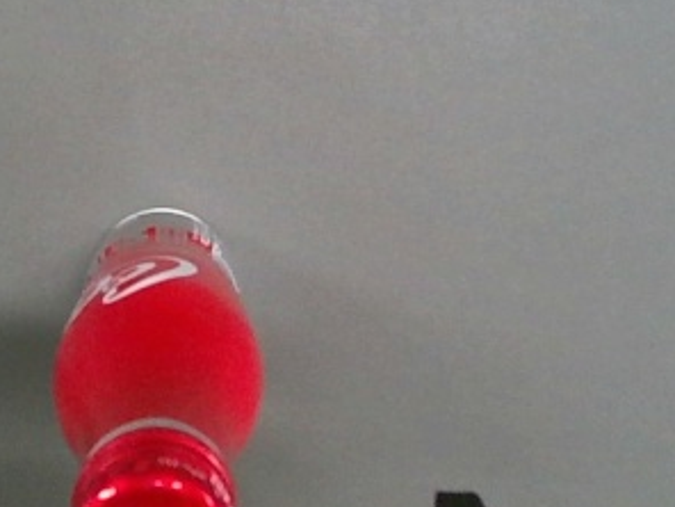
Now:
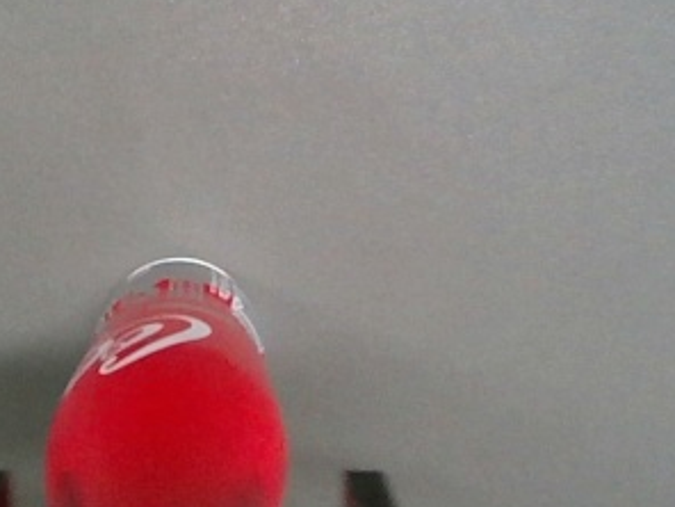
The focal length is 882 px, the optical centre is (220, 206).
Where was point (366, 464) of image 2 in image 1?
[327, 399]
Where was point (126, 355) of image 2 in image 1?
[125, 287]
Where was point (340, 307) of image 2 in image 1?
[308, 256]
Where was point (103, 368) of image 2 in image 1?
[106, 299]
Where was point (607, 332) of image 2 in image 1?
[547, 283]
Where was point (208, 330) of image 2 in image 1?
[194, 269]
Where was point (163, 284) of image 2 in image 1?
[150, 231]
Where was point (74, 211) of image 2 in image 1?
[66, 164]
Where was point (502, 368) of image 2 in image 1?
[452, 314]
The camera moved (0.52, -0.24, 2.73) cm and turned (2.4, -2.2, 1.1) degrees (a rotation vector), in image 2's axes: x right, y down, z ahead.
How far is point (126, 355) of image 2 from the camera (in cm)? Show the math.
Match in image 1: (125, 287)
Lens distortion: small
With the camera's turn undone = (125, 287) rotated by (-2.4, 2.2, -1.1) degrees = (161, 326)
Shift in x = 161 - 126 = 35 px
Pixels from centre = 161 - 220 = -59 px
Depth = (focal length * move right - pixels from centre * move ahead) / shift = (882 * 0.52 - (-59) * 2.73) / 35 = (458.64 - (-161.07)) / 35 = 619.71 / 35 = 17.7 cm
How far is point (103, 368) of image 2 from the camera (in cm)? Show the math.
Match in image 1: (106, 299)
Lens distortion: small
With the camera's turn undone = (106, 299) rotated by (-2.4, 2.2, -1.1) degrees = (142, 338)
Shift in x = 142 - 103 = 39 px
Pixels from centre = 142 - 220 = -78 px
Depth = (focal length * move right - pixels from centre * move ahead) / shift = (882 * 0.52 - (-78) * 2.73) / 39 = (458.64 - (-212.94)) / 39 = 671.58 / 39 = 17.2 cm
